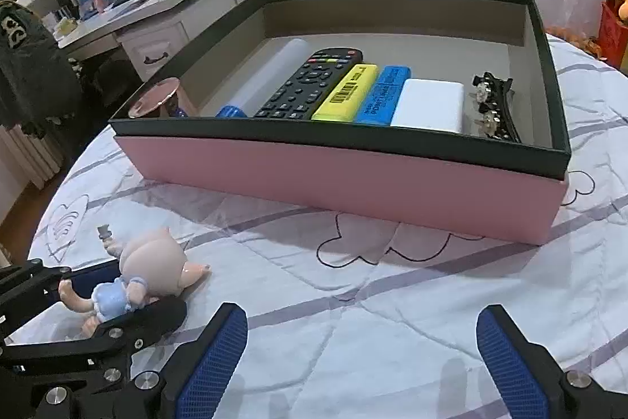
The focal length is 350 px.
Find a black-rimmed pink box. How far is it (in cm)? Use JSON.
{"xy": [342, 174], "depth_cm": 16.5}
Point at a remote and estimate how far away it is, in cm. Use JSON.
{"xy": [309, 84], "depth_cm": 24.0}
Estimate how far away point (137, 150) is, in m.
0.210
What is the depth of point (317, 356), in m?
0.142
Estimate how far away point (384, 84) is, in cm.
22.9
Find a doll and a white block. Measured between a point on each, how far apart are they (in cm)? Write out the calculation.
Doll: at (140, 277), depth ≈ 15.2 cm
White block: at (428, 103), depth ≈ 19.3 cm
Offset across the image ≈ 18.0 cm
Depth offset = 19.3 - 15.2 = 4.1 cm
Distance = sqrt(offset across the image^2 + depth offset^2) = sqrt(18.0^2 + 4.1^2) = 18.5 cm
